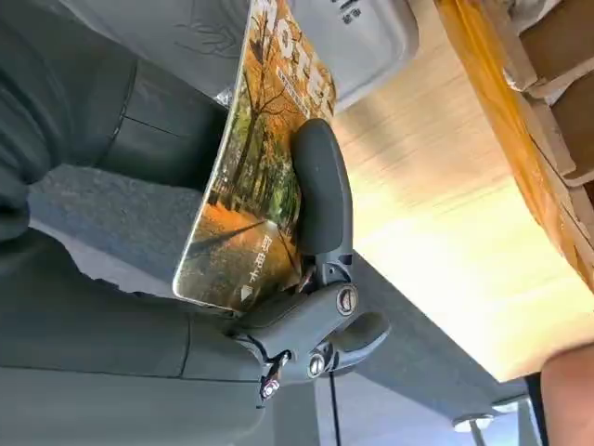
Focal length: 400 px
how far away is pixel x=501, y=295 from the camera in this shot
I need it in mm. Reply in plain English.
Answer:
In camera coordinates, pixel x=501, y=295 has a depth of 317 mm.
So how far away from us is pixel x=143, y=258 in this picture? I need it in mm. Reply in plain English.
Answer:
In camera coordinates, pixel x=143, y=258 has a depth of 1434 mm.
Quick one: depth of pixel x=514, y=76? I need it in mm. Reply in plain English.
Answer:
From where the picture was taken, pixel x=514, y=76 is about 92 mm away.
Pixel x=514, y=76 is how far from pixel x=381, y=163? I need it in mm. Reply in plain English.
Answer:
A straight line from pixel x=381, y=163 to pixel x=514, y=76 would be 118 mm long.
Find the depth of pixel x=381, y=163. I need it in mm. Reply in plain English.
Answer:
From the lens, pixel x=381, y=163 is about 209 mm away.
